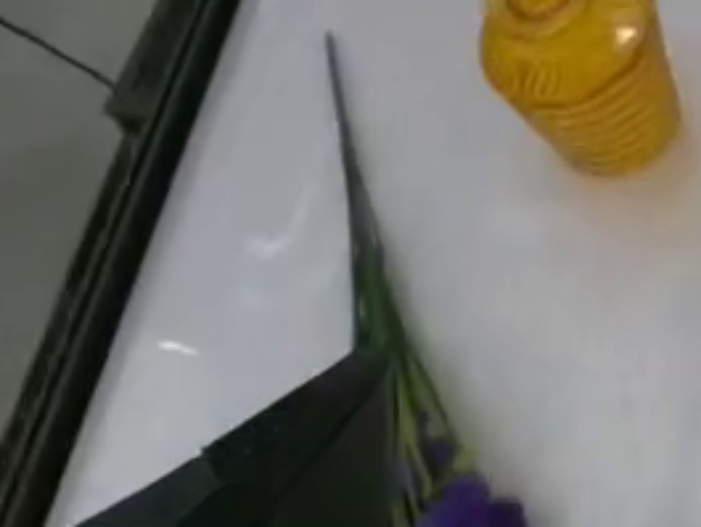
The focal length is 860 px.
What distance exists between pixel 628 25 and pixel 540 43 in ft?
0.111

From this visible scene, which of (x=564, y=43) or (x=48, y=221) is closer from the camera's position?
(x=564, y=43)

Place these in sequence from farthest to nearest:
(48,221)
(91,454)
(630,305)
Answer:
(48,221) → (91,454) → (630,305)

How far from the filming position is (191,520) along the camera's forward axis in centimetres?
6.6

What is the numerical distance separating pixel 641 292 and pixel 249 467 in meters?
0.301

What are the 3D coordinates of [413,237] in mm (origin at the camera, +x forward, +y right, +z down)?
(420, 33, -13)

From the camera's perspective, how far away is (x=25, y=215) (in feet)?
7.032

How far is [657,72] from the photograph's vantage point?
328mm

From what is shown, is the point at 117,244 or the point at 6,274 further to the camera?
the point at 6,274

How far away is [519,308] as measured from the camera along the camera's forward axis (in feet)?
1.231

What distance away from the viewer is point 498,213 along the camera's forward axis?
40.0cm

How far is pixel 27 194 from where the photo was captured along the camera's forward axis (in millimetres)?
2172

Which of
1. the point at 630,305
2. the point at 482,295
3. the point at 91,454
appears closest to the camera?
the point at 630,305

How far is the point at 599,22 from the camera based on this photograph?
0.304 m

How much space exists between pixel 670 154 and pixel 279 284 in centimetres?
20.8

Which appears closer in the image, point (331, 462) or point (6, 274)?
point (331, 462)

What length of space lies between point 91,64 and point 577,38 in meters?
2.094

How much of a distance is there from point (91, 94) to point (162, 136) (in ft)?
5.843

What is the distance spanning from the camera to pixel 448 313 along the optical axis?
0.394 meters

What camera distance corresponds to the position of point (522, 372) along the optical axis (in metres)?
0.363

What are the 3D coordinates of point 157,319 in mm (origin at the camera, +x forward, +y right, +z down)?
(493, -102, 30)

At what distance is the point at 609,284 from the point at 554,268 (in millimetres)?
28

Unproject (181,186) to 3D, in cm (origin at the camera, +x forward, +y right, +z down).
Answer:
(52.3, -9.6, -4.5)
